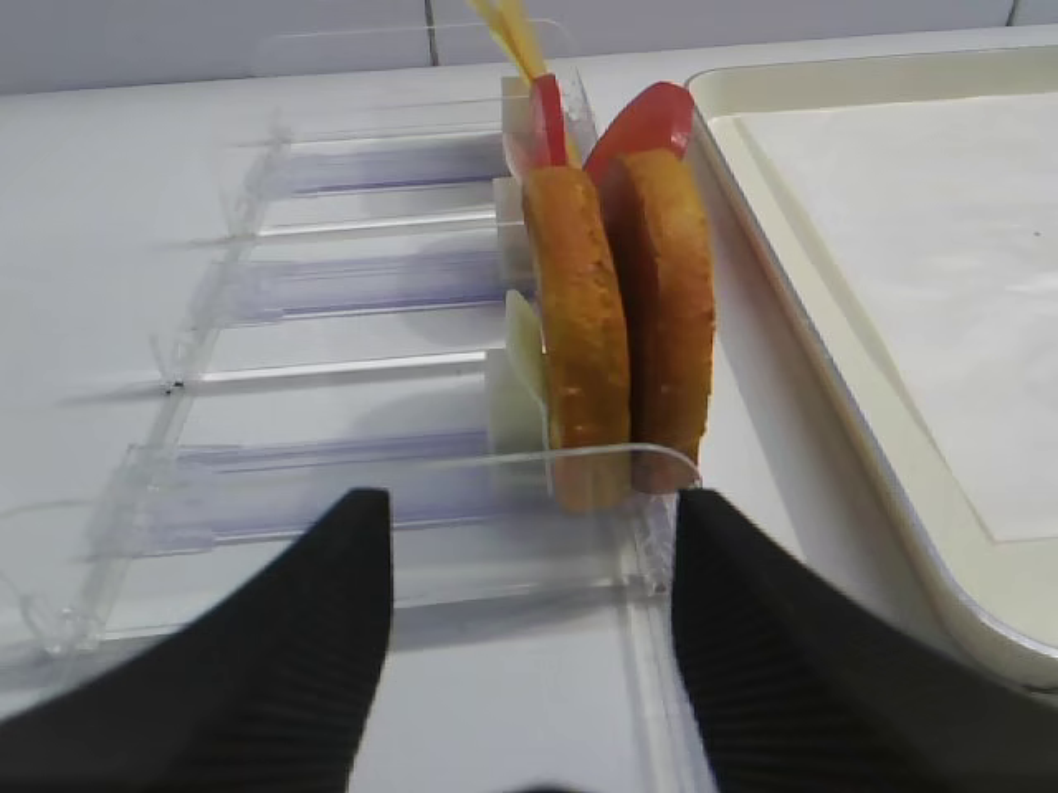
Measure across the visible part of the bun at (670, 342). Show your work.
Physical size ≈ 8.2 cm
Endpoints: (647, 152), (685, 455)
Size in pixels = √((685 − 647)² + (455 − 152)²) = 305 px
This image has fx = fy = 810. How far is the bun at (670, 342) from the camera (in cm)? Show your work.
Depth = focal length × physical size / size in pixels = 810 × 8.2 / 305 = 21.8 cm
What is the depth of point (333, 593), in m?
0.089
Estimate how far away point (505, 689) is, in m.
0.214
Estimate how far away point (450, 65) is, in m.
0.579
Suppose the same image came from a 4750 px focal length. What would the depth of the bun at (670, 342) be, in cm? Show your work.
Depth = focal length × physical size / size in pixels = 4750 × 8.2 / 305 = 127.7 cm
